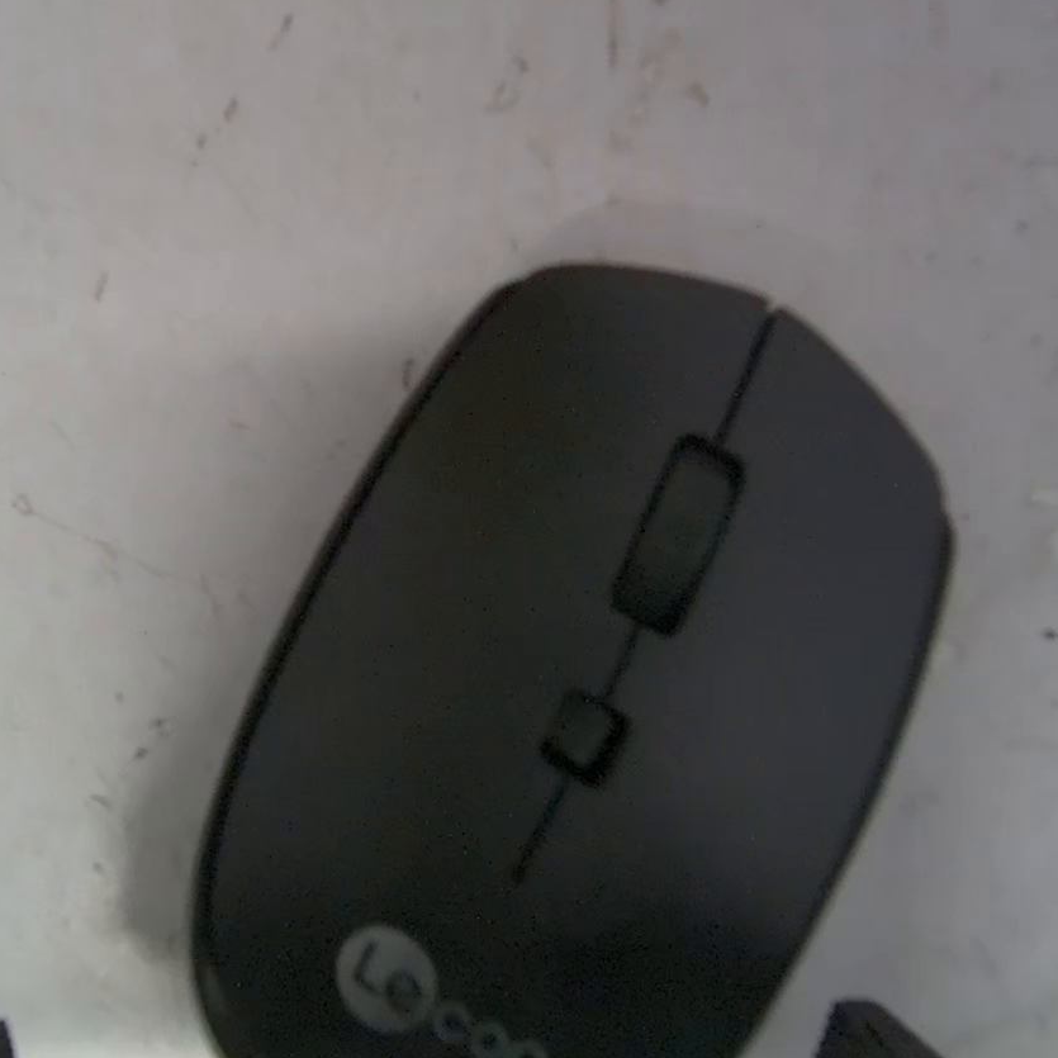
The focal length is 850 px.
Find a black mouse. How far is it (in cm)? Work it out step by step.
Position in the image: (561, 755)
Opposite edges: (293, 607), (837, 874)
Size in pixels = √((837 - 293)² + (874 - 607)²) = 606 px
Actual size ≈ 5.6 cm
Depth = focal length × actual size / size in pixels = 850 × 5.6 / 606 = 7.9 cm
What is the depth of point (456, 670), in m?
0.080
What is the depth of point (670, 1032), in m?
0.080
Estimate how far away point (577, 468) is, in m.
0.082
